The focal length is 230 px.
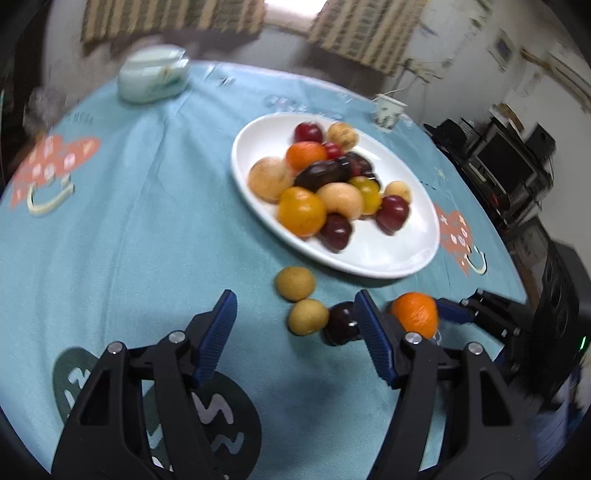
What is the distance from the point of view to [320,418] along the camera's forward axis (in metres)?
0.114

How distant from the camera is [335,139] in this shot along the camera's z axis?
0.955ft

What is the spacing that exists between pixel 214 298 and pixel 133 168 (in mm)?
164

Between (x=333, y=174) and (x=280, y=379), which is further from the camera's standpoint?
(x=333, y=174)

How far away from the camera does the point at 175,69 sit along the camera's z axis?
252 millimetres

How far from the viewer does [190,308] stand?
0.444 feet

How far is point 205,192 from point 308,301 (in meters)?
0.134

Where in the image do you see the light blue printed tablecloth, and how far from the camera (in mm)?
[148,222], 160 mm

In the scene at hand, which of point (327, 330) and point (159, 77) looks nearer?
point (327, 330)

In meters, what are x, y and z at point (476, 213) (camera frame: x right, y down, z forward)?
(0.393, -0.046, 0.377)

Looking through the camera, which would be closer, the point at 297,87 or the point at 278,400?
the point at 278,400

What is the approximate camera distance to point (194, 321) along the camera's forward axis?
85mm

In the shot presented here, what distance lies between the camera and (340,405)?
0.123m

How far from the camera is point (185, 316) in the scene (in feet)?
0.430

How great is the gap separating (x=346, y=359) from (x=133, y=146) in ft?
1.002

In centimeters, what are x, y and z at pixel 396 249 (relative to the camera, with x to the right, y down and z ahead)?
(10.9, 1.7, 22.8)

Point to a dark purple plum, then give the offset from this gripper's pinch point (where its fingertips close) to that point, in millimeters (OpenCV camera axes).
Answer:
[342, 323], offset (32, 27, 15)

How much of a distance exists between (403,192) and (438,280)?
0.378 ft

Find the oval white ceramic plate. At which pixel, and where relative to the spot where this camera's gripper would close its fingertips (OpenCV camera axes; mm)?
(403, 259), offset (112, -9, 85)

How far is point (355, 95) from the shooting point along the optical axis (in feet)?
1.872
